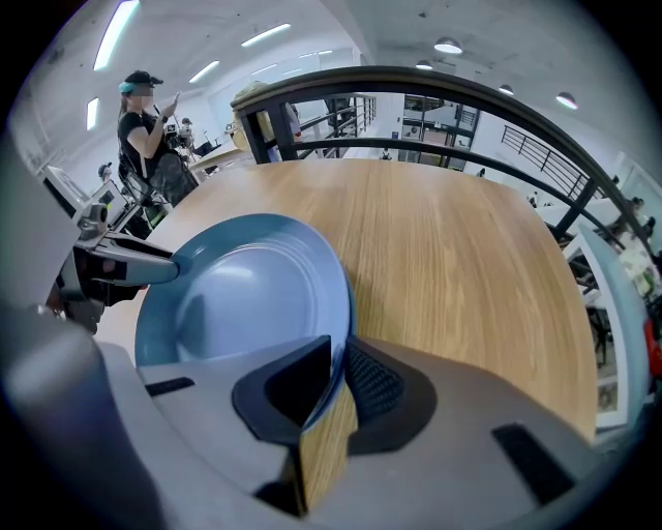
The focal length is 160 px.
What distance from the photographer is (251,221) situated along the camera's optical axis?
0.17 m

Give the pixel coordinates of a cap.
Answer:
(139,78)

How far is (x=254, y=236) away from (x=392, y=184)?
28.0 centimetres

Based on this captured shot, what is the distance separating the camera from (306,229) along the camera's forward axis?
0.497 feet

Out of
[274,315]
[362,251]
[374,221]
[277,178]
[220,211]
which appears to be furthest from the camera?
[277,178]

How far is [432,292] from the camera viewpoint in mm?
161

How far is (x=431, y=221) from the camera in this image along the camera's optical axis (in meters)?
0.23

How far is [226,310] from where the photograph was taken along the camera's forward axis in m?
0.15

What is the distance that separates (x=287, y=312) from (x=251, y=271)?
6.7 centimetres

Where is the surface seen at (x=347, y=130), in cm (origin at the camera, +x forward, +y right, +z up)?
(202.9, 16.4, 202.8)

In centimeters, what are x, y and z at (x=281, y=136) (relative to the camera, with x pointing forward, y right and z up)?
(48.1, -20.8, 47.1)

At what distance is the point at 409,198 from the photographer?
26.6 centimetres

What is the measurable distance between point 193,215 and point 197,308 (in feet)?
1.12

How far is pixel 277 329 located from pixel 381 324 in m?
0.10

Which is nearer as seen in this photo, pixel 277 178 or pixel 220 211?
pixel 220 211

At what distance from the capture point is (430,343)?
5.14 inches

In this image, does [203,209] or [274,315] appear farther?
[203,209]

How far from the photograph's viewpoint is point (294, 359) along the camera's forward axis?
0.227 feet
